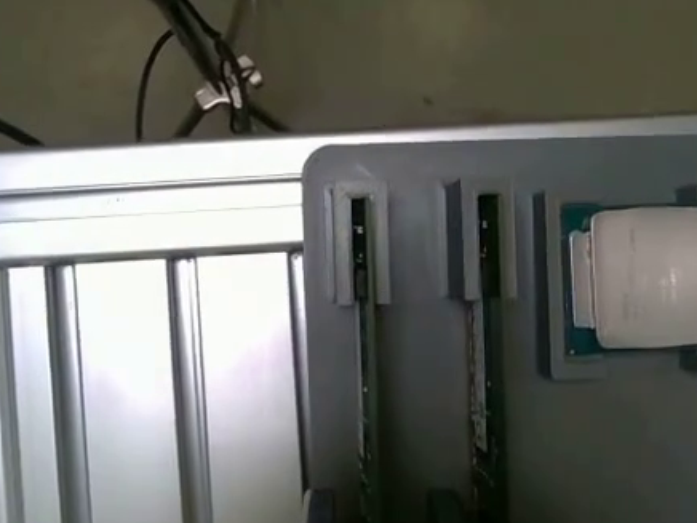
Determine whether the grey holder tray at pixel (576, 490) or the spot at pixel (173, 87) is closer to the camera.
The grey holder tray at pixel (576, 490)
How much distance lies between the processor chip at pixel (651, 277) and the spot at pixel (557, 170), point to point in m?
About 0.043 m
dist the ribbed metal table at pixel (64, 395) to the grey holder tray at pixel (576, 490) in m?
About 0.169 m
